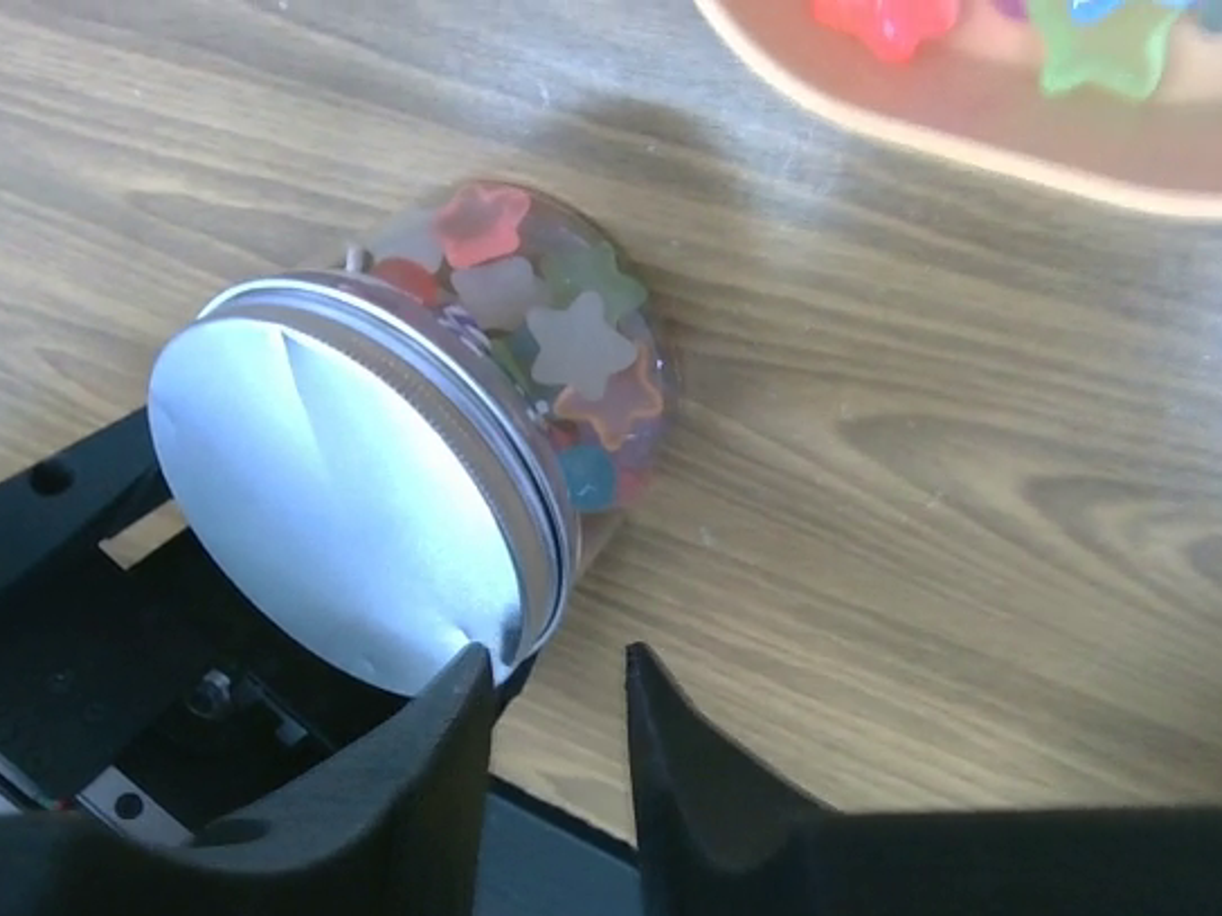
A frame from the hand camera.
> Confirm or deny: the jar at pixel (408, 433) is wider than 0.048 meters. Reply YES or NO.
YES
> How wide is the silver lid at pixel (363, 471), for grasping purposes? Reply in plain English.
For the silver lid at pixel (363, 471), the width is 0.076 meters.
> If you measured the jar at pixel (408, 433) with a tape, what would you get along its longest side? Reply in plain English.
The object referred to as the jar at pixel (408, 433) is roughly 0.101 meters long.
